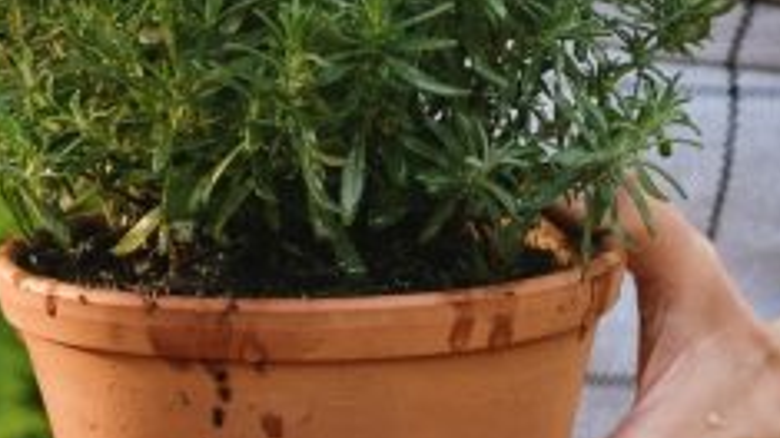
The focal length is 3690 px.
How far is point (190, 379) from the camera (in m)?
1.050
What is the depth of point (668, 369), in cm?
121.9
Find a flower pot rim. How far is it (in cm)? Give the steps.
Pixel: (303, 320)
Edge pixels: (11, 320), (615, 300)
Apparent size = √((615 - 11)² + (320 - 300)²) = 604 px
Real size ≈ 17.1 cm
Depth = focal length × real size / apparent size = 3690 × 17.1 / 604 = 104.5 cm
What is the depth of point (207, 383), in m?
1.049
